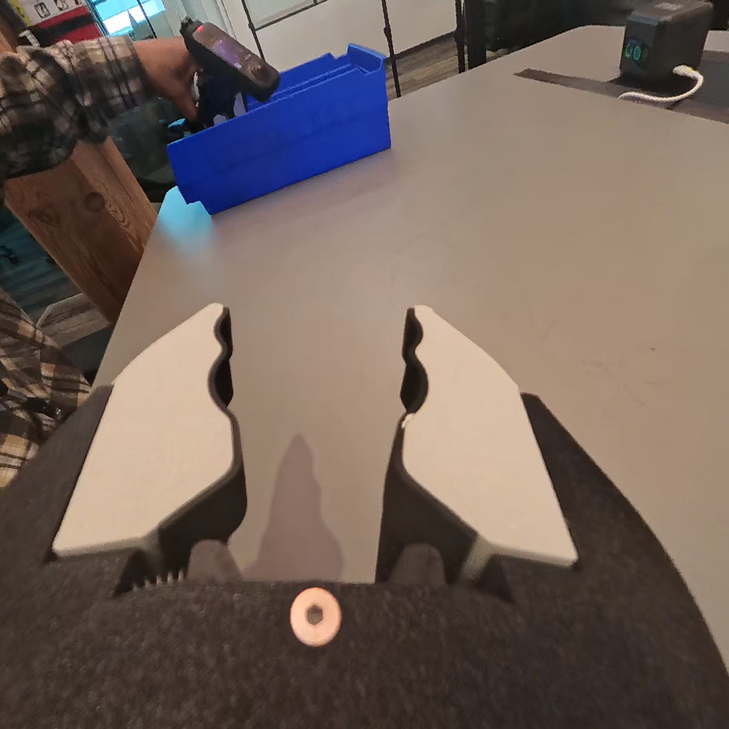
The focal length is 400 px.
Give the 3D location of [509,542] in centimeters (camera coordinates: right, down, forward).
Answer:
(2.1, 2.7, 6.7)

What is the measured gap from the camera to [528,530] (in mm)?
69

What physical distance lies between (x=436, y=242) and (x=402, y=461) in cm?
30.2

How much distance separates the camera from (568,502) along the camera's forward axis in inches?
2.91

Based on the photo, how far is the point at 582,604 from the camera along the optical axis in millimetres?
61

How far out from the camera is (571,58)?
581 millimetres

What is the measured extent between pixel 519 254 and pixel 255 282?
23.1 cm

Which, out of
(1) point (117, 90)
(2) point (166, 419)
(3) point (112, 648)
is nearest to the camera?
(3) point (112, 648)

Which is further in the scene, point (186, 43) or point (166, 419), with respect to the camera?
point (186, 43)

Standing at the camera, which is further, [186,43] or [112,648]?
[186,43]

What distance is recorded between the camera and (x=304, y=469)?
0.225 metres

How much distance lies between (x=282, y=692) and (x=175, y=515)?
0.030 meters

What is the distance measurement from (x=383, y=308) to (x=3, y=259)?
13.856 ft

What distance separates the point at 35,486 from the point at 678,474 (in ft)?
0.730

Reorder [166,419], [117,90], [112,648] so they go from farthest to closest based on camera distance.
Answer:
[117,90] > [166,419] > [112,648]

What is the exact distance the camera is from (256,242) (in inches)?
17.11

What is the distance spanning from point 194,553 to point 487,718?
4.0 centimetres

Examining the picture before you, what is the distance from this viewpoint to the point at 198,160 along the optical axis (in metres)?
0.465

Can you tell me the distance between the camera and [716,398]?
20.6cm

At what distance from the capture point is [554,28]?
202.5cm

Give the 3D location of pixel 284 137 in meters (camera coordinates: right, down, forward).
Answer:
(-0.102, -0.284, 0.473)

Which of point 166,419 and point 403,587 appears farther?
point 166,419

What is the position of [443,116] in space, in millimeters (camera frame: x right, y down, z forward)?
(106, -348, 554)
